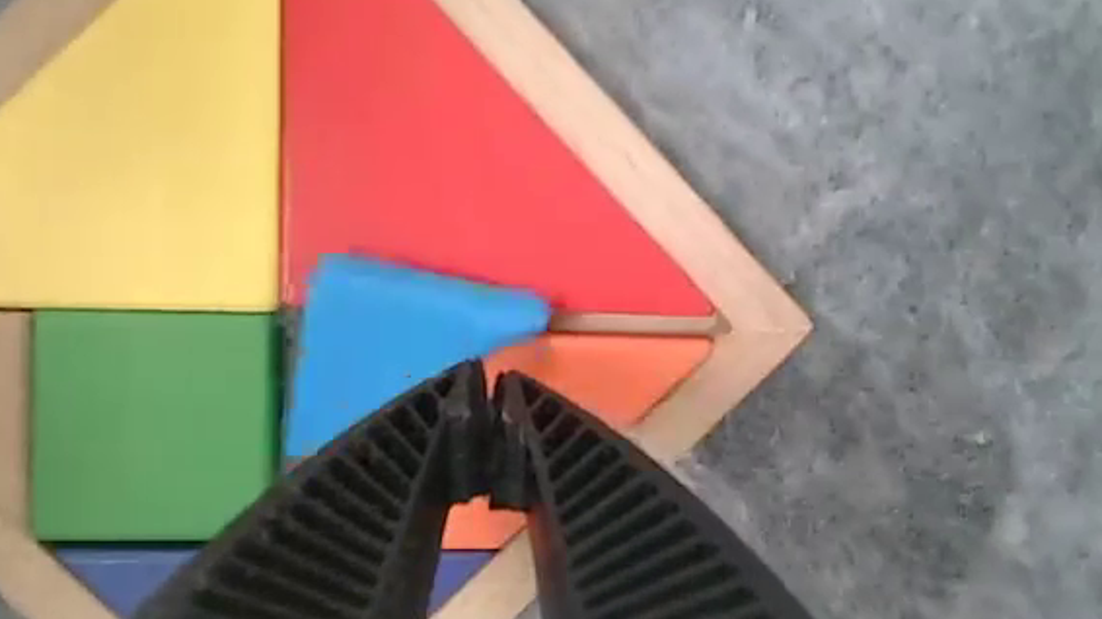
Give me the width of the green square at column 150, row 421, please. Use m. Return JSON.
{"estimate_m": 0.036}
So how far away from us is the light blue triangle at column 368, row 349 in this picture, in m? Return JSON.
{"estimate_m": 0.138}
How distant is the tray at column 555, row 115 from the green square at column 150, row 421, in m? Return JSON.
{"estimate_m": 0.079}
